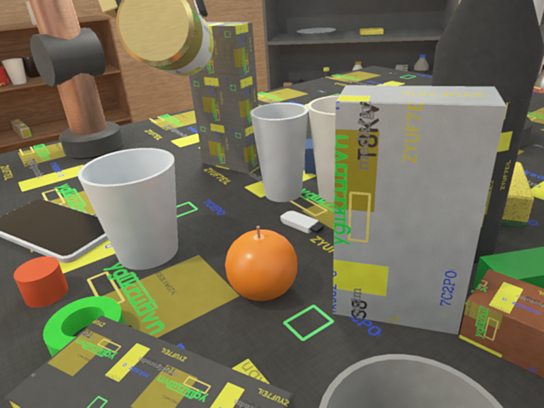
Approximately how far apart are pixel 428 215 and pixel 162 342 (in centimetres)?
18.1

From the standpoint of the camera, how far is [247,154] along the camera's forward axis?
0.57 metres

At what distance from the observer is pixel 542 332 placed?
0.869ft

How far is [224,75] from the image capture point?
0.53m

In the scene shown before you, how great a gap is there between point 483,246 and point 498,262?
0.149ft

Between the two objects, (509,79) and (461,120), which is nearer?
(461,120)

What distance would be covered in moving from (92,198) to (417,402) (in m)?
0.30

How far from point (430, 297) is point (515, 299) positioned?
2.19 inches

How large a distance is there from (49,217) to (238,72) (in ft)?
0.94

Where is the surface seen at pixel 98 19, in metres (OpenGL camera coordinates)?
(-0.786, 0.839, -1.901)

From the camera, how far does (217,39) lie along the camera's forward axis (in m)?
0.52

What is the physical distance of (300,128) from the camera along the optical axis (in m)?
0.47

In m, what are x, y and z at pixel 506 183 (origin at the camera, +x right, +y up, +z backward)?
(0.199, 0.018, -0.354)

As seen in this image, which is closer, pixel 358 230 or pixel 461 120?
pixel 461 120

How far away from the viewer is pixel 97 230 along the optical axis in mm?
464

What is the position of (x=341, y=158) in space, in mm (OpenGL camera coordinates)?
(45, 30, -273)

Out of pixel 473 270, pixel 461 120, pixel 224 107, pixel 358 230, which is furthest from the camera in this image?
pixel 224 107

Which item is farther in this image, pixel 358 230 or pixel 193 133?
pixel 193 133

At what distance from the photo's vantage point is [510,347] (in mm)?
285

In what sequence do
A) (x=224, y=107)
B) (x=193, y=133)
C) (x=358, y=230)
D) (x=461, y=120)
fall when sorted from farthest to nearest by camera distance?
1. (x=193, y=133)
2. (x=224, y=107)
3. (x=358, y=230)
4. (x=461, y=120)

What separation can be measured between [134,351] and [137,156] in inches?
9.94

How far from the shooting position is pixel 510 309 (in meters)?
0.28

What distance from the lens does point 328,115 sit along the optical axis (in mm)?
441
